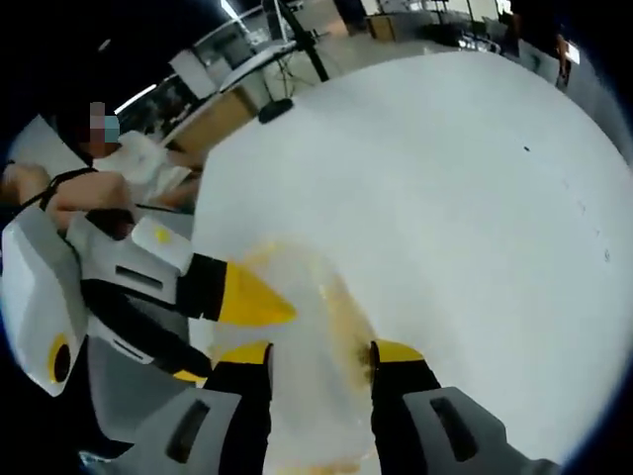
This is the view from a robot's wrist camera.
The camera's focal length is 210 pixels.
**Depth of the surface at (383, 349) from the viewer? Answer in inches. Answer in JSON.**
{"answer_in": 3.5}

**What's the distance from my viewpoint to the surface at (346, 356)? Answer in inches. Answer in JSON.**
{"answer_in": 6.7}

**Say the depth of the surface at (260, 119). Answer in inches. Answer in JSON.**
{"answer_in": 17.7}

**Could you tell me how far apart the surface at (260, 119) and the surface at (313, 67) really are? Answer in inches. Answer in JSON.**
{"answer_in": 20.5}

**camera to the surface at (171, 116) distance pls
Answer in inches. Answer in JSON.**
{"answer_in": 64.0}

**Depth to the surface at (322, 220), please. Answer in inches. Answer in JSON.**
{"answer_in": 9.8}

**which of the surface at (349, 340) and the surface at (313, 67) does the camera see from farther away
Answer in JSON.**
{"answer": "surface at (313, 67)"}

